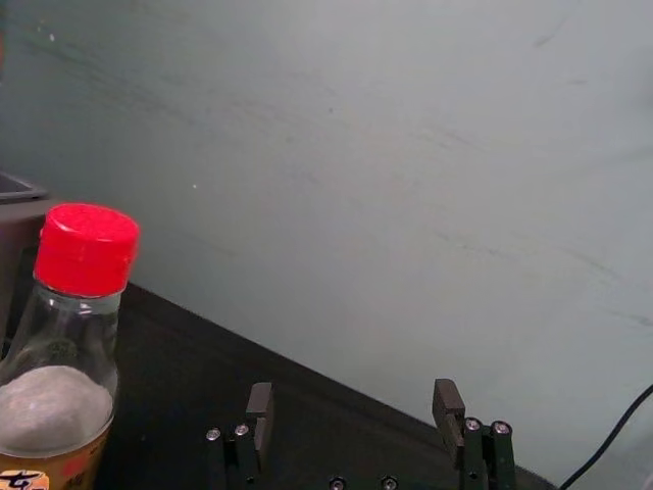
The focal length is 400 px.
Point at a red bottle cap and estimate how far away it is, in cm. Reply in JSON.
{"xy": [89, 240], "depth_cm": 13.1}
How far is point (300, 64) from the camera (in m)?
0.619
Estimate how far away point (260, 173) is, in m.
0.678
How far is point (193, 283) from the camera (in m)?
0.760
